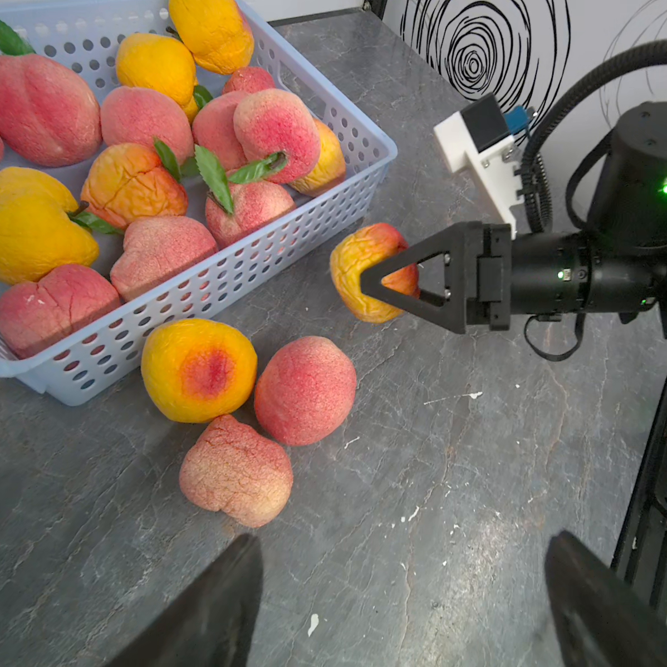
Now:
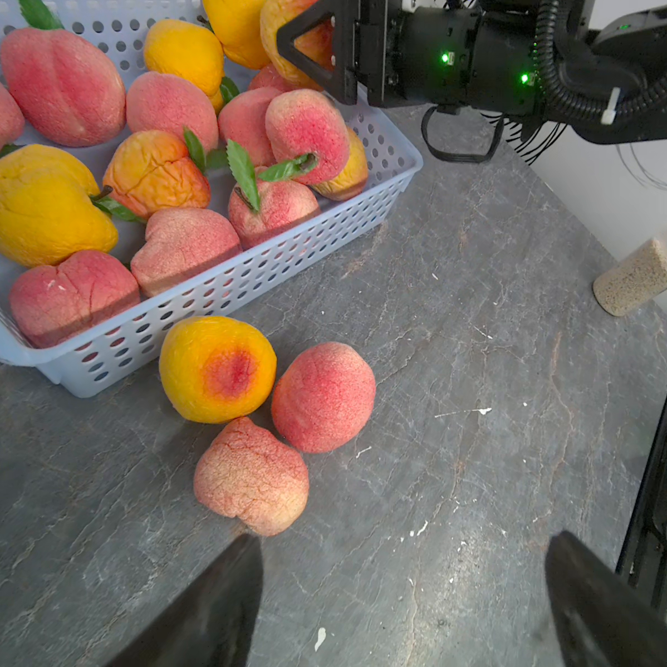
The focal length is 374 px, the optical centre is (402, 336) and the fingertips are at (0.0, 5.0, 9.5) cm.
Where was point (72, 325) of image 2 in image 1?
[54, 337]
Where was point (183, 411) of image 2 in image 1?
[167, 412]
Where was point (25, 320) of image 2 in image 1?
[9, 335]
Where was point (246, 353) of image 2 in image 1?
[223, 352]
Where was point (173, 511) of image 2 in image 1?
[165, 509]
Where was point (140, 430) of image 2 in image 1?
[130, 434]
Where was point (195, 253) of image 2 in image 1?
[169, 259]
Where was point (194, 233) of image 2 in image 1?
[167, 239]
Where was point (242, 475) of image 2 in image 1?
[223, 469]
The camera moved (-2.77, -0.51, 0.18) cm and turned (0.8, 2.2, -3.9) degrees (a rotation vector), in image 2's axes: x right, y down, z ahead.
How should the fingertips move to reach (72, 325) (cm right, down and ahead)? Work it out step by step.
Match in image 1: (54, 337)
Lens distortion: small
Corrected for the turn = (54, 337) rotated by (-0.8, -2.2, 3.9) degrees = (27, 317)
Disparity in x = 27 - 72 = -45 px
Pixels from centre = 27 - 402 = -375 px
Depth = (focal length * move right - pixels from centre * move ahead) / disparity = (374 * (-2.77) - (-375) * 0.18) / (-45) = (-1035.98 - (-67.5)) / (-45) = -968.48 / (-45) = 21.5 cm
Right of the camera = (x - centre x) * depth / focal length = (72 - 402) * 21.5 / 374 = -19.0 cm
Down from the camera = (y - centre y) * depth / focal length = (325 - 336) * 21.5 / 374 = -0.6 cm
From the fingertips = (right, down, depth) - fingertips = (-19.0, -0.6, 21.5) - (0.0, 5.0, 9.5) = (-19.0, -5.6, 12.0) cm
Between the fingers? no
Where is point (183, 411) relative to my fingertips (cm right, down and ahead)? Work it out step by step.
Match in image 1: (167, 412)
Lens distortion: small
Corrected for the turn = (167, 412) rotated by (-0.8, -2.2, 3.9) degrees = (141, 402)
Disparity in x = 141 - 183 = -42 px
Pixels from centre = 141 - 402 = -261 px
Depth = (focal length * move right - pixels from centre * move ahead) / disparity = (374 * (-2.77) - (-261) * 0.18) / (-42) = (-1035.98 - (-46.98)) / (-42) = -989 / (-42) = 23.5 cm
Right of the camera ≈ -13.7 cm
Down from the camera ≈ 4.4 cm
From the fingertips = (right, down, depth) - fingertips = (-13.7, 4.4, 23.5) - (0.0, 5.0, 9.5) = (-13.7, -0.6, 14.0) cm
Between the fingers? no
